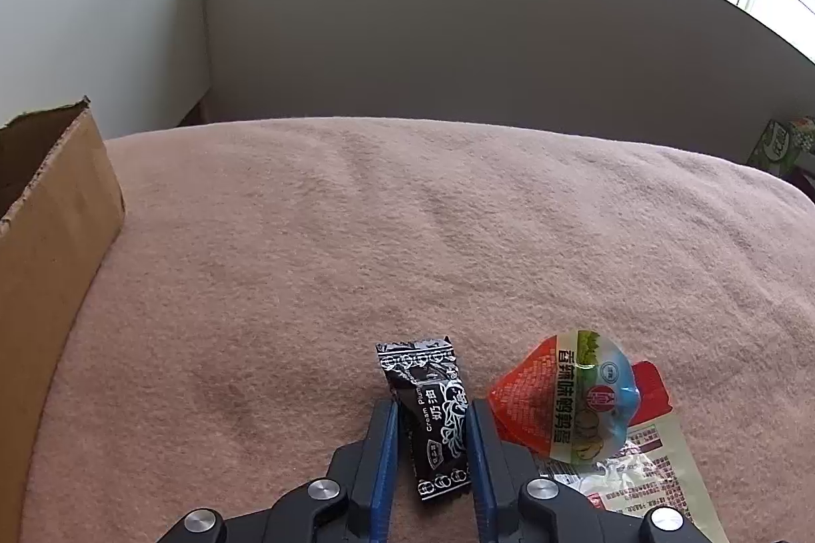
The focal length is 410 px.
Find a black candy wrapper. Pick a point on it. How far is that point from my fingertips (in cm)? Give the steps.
Where the fingertips would meet: at (432, 414), depth ≈ 13.1 cm
Black candy wrapper: at (428, 411), depth ≈ 11.4 cm
Forward = object depth − fingertip depth = 11.4 − 13.1 = -1.7 cm
Right of the fingertips ≈ -0.1 cm
Down from the fingertips ≈ -0.5 cm
Straight-line distance = √(forward² + right² + down²) = √((-1.7)² + (-0.1)² + (-0.5)²) = 1.8 cm
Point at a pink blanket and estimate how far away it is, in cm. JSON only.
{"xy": [375, 237], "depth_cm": 16.9}
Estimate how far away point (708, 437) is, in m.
0.131
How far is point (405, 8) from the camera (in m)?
0.480
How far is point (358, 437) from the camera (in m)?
0.120
